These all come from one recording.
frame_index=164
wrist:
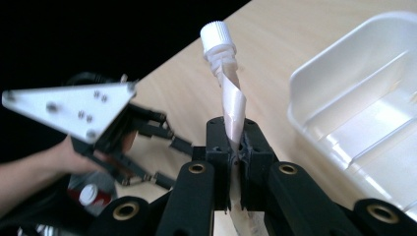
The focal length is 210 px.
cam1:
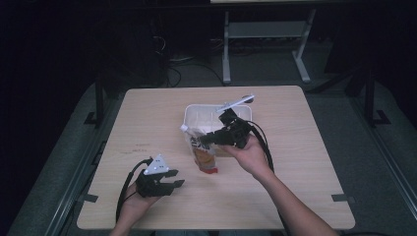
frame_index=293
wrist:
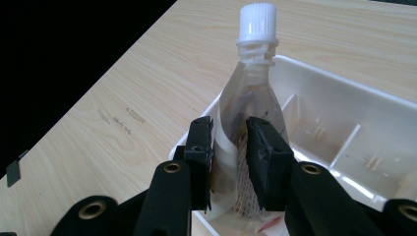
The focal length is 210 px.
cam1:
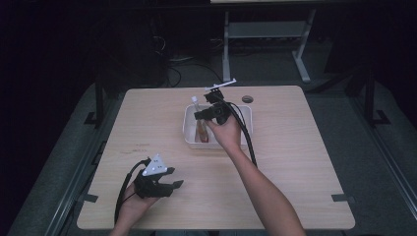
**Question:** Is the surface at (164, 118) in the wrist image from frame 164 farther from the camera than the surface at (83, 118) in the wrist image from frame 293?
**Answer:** No

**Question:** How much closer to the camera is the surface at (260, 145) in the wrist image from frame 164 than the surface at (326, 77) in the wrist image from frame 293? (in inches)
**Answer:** 3.0 inches

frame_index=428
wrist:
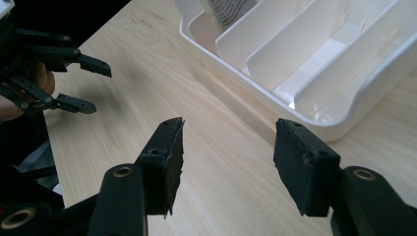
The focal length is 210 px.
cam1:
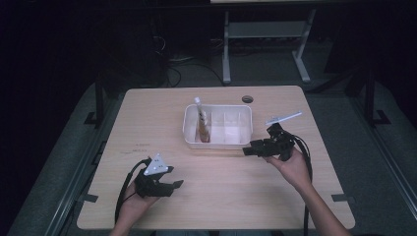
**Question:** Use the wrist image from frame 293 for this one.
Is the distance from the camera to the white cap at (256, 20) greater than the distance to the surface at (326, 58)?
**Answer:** No

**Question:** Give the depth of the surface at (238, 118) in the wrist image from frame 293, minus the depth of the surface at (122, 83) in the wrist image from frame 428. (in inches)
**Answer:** -9.8 inches

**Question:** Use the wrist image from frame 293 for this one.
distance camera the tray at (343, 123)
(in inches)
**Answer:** About 7.0 inches

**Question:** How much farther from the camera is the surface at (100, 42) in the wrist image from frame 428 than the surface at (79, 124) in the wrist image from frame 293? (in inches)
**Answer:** 3.8 inches

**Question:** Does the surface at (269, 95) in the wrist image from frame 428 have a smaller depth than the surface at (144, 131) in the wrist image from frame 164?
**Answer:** Yes

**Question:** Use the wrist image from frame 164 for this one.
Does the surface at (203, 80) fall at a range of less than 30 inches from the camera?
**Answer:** Yes

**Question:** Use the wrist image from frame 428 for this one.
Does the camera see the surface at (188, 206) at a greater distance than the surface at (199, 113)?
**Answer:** No

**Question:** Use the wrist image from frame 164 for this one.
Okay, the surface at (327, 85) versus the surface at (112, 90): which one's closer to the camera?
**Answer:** The surface at (112, 90)

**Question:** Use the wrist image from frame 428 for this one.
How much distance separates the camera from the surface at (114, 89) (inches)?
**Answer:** About 14.0 inches

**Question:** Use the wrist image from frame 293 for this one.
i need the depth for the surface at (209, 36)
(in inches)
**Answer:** About 14.0 inches

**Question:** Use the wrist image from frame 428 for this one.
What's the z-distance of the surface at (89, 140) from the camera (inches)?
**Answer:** About 12.5 inches

